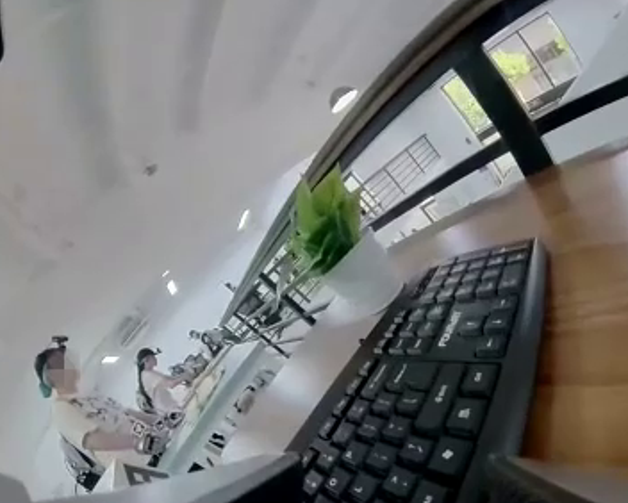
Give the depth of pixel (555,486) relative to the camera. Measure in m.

0.036 m

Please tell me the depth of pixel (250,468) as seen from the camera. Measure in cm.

7.3 cm

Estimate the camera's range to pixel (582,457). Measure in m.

0.056 m

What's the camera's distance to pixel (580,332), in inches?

4.2 in

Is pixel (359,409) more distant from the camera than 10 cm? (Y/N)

Y

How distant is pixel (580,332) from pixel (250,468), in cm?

18.9 cm

